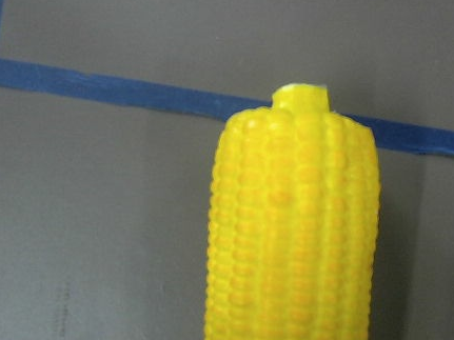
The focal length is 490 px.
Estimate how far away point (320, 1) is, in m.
0.168
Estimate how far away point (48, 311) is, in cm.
17.8
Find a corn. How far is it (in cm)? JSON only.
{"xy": [293, 224], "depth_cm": 12.5}
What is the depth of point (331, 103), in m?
0.170
